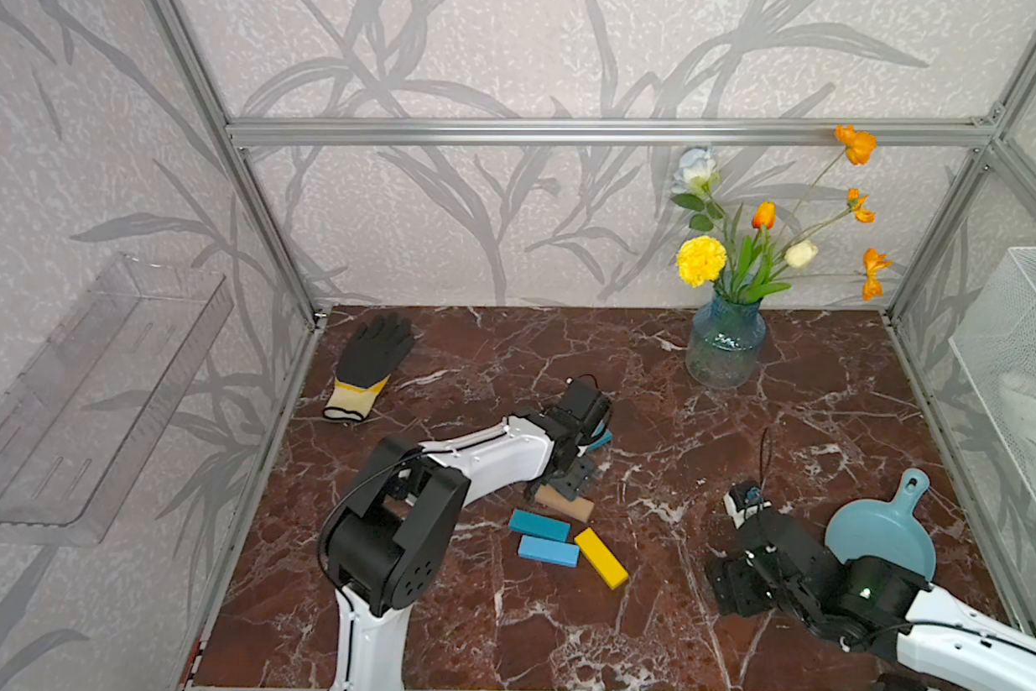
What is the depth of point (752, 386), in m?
1.120
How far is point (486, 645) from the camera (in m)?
0.837
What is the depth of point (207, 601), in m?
0.923
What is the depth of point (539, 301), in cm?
125.9
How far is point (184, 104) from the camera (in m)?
0.890
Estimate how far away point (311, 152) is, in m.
1.007
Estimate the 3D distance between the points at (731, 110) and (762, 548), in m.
0.676
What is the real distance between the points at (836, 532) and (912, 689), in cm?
28.7
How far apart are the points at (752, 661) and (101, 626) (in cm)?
81.5
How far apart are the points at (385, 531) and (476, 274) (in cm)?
75.3
